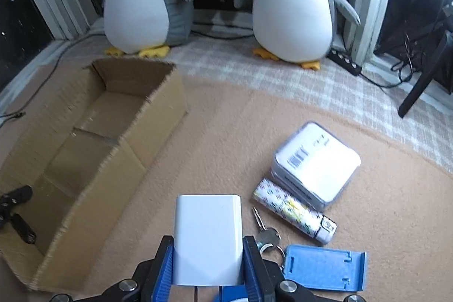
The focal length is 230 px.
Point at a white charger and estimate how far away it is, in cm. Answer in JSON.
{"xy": [206, 237], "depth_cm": 10.7}
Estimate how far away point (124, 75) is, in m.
0.28
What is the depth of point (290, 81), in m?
0.28
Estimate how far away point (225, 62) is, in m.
0.32
